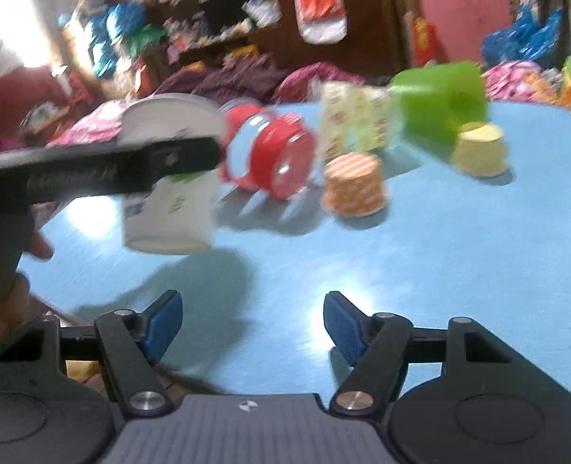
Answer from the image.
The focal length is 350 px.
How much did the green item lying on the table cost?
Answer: The photo can't tell me that.
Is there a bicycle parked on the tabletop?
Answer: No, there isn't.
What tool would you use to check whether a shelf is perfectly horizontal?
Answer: A spirit level.
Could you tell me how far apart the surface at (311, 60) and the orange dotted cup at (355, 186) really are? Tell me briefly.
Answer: I get 2.516 meters.
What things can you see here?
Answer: I can see a blue tabletop with white, red, orange, yellowish and green cup-like items, black gripper parts, and colourful bags and cloth behind.
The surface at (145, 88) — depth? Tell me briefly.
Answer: Its depth is about 2.767 meters.
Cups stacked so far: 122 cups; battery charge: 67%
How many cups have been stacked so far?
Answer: 122 cups
